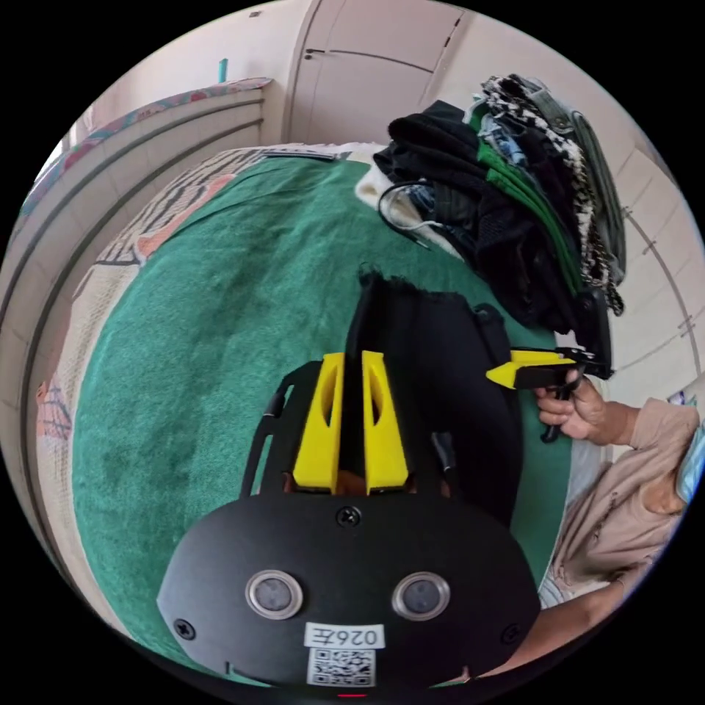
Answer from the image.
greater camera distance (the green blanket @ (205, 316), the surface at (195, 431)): the green blanket @ (205, 316)
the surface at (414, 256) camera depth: 35.5 cm
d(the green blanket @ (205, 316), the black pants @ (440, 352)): 31.7 cm
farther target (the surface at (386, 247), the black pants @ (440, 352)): the surface at (386, 247)
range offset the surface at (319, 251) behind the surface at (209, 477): 13.7 cm
